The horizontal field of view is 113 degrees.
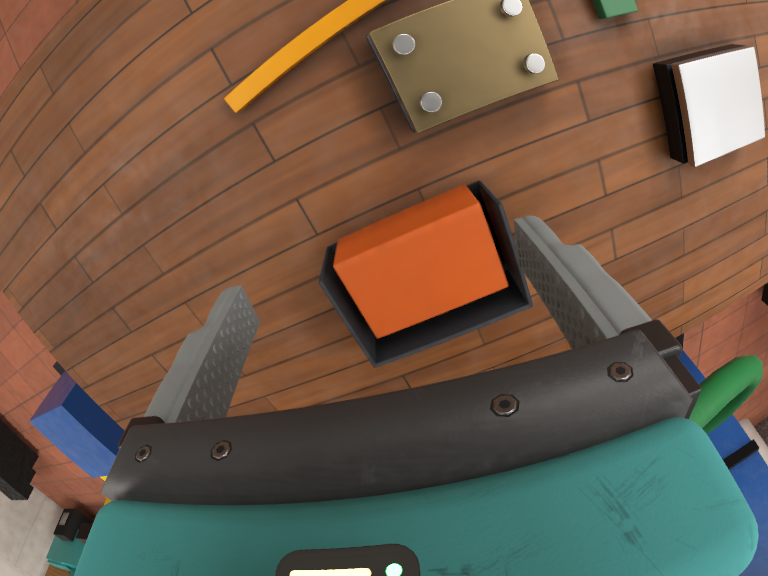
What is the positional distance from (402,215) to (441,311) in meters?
0.11

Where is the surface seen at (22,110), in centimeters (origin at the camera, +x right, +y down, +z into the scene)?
(-49.7, -24.4, 32.9)

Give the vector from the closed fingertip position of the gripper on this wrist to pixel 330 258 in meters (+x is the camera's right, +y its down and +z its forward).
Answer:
(-0.059, -0.028, 0.287)

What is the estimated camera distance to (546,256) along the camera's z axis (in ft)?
0.37

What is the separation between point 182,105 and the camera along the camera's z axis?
361 millimetres

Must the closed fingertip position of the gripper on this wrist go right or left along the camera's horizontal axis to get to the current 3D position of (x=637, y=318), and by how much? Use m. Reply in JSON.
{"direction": "right", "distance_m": 0.063}

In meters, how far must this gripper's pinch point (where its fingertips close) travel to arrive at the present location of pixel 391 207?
0.30

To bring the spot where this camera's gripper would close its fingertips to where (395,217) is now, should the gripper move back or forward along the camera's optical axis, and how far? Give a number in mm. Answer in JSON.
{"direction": "forward", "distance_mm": 267}

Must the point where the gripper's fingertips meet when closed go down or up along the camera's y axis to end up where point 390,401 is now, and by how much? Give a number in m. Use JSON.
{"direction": "down", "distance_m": 0.025}

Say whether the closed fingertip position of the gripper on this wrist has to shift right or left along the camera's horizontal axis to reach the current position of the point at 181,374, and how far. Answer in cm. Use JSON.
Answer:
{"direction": "left", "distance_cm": 6.0}

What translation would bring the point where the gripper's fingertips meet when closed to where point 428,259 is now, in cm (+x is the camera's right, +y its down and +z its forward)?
(4.7, -2.3, 23.4)

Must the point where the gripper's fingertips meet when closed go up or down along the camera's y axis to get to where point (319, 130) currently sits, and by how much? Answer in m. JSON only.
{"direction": "up", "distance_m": 0.162}

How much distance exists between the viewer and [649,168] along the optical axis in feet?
1.34

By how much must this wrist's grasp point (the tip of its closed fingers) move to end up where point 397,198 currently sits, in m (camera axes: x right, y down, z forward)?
(0.017, -0.095, 0.277)

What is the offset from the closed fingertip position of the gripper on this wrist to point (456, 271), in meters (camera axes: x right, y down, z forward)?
(0.077, -0.011, 0.242)

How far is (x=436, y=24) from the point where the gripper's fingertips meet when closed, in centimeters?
28.0

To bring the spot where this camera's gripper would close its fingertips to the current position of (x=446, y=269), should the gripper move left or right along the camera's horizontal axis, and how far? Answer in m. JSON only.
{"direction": "right", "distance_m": 0.066}

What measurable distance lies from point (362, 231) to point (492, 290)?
15.7 cm

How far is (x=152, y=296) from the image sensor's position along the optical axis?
1.599ft

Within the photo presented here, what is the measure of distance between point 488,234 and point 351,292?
5.99 inches
